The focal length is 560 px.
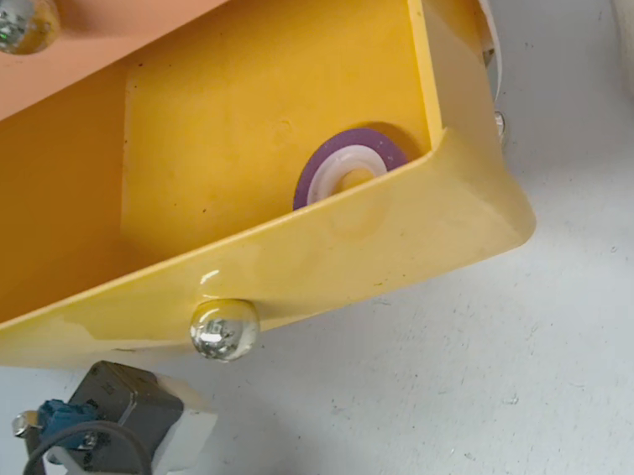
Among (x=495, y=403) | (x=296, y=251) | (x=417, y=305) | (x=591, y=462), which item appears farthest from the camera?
(x=417, y=305)

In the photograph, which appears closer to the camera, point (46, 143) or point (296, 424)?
point (46, 143)

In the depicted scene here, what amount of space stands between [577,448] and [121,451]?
0.201 m

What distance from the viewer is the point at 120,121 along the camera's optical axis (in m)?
0.334

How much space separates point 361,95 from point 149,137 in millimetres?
125

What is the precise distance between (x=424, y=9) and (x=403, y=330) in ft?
0.655

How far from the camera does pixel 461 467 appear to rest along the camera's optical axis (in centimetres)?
28.5

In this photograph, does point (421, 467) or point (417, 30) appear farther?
point (421, 467)

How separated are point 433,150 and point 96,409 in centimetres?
18.3

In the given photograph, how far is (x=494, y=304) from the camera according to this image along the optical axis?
0.292 meters

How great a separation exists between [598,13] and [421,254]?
206 millimetres

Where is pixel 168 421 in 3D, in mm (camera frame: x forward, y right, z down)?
(257, -57, 72)

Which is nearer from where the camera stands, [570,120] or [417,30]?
[417,30]

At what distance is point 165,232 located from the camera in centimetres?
30.2

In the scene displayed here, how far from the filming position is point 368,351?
0.330 m

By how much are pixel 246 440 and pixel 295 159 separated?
181 mm

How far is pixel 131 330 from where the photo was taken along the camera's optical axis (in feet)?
0.764

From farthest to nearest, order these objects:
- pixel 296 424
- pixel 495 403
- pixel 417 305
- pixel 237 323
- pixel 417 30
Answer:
pixel 296 424, pixel 417 305, pixel 495 403, pixel 237 323, pixel 417 30

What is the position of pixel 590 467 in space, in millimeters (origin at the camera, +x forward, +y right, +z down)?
(248, 132, 104)

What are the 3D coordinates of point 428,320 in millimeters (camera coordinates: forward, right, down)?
(313, 66, 44)

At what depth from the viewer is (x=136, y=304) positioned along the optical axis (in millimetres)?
210

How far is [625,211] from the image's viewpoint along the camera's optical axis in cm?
26.2

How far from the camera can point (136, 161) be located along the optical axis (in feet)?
1.067
